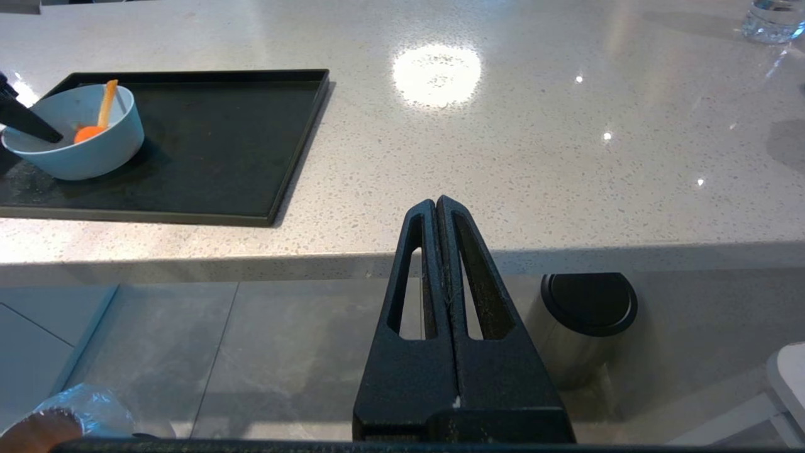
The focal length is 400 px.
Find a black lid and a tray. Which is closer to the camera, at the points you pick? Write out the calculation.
Black lid: at (588, 299), depth ≈ 80.3 cm
Tray: at (227, 120), depth ≈ 43.8 cm
Depths: 43.8 < 80.3
Closer to the camera: tray
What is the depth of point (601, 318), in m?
0.779
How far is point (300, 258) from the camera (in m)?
0.317
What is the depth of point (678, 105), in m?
0.417
